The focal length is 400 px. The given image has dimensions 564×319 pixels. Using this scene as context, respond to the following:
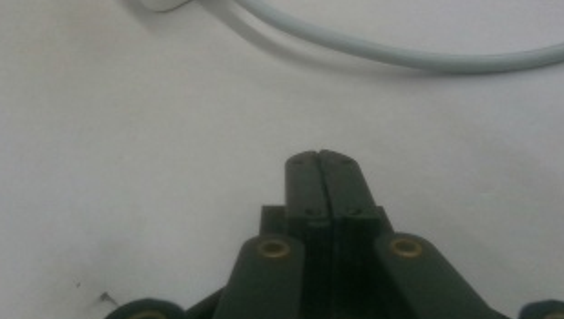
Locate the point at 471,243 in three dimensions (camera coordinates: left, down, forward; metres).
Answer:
(-0.067, 0.030, 0.139)

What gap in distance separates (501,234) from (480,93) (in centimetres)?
5.9

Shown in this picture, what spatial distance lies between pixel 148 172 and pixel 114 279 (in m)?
0.04

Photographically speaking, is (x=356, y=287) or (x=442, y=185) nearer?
(x=356, y=287)

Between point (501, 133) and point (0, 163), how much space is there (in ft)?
0.67

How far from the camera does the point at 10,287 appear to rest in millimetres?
143

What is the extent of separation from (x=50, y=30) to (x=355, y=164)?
0.17 metres

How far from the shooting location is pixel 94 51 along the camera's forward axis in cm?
18.6

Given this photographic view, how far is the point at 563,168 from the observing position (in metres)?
0.15

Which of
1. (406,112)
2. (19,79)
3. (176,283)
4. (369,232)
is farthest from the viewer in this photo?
(19,79)

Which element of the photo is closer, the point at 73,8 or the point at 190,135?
the point at 190,135

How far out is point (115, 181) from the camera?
15.8cm

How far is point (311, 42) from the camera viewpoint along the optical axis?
0.18 m

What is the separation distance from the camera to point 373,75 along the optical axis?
17.0cm

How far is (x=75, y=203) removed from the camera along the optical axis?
155 mm

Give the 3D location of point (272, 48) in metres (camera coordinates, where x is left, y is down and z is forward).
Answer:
(0.004, -0.051, 0.180)

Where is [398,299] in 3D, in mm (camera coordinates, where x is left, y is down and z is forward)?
(-18, 22, 61)

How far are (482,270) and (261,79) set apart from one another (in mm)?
113

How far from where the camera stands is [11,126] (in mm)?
171

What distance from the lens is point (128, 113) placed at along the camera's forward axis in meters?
0.17

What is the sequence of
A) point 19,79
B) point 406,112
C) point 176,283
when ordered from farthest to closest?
point 19,79, point 406,112, point 176,283

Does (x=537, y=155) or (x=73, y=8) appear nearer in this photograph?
(x=537, y=155)
